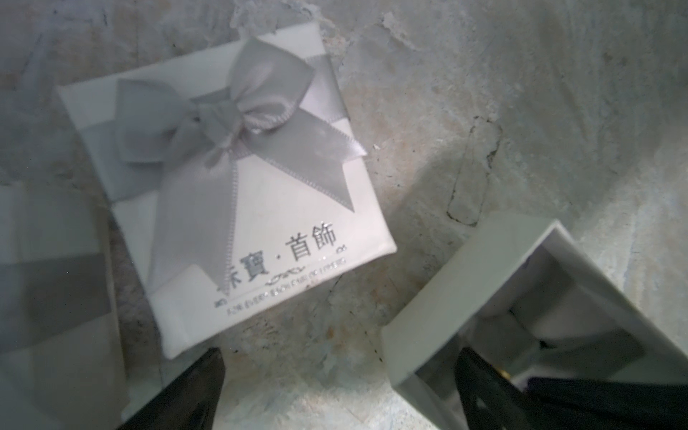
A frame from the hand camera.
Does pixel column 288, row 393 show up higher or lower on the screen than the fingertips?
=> lower
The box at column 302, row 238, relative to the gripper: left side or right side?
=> left
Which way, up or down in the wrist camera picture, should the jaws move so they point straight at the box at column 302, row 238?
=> up
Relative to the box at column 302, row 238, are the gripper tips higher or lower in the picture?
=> lower
